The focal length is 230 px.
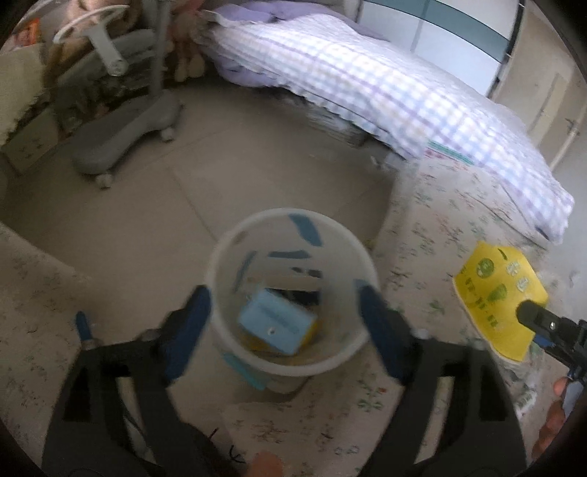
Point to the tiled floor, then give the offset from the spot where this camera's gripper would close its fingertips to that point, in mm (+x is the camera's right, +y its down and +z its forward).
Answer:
[183, 206], offset (-299, -109, 491)

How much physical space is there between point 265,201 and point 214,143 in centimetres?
35.2

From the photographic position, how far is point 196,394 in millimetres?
363

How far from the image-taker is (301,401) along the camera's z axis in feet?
0.883

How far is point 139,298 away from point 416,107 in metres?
0.820

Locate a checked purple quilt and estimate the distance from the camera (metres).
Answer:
(385,92), 0.445 metres

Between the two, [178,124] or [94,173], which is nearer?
[94,173]

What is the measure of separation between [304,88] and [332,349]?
0.692 m

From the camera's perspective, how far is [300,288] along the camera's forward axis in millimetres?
328

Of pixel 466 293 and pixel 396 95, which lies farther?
pixel 396 95

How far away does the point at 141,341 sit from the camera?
0.066 metres

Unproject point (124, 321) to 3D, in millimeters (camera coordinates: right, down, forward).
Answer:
(-396, 224, 420)

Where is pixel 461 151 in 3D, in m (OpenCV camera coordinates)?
(0.391, -0.175, 0.363)

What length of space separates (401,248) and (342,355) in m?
0.154

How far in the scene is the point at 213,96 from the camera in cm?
102.6

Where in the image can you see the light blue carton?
(275, 323)

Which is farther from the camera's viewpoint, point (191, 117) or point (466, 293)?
point (191, 117)

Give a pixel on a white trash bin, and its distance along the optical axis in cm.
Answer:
[235, 239], 24.2 cm

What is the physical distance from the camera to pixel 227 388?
0.384m

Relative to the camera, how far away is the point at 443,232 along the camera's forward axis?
26.8cm

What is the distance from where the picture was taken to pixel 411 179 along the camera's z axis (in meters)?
0.366
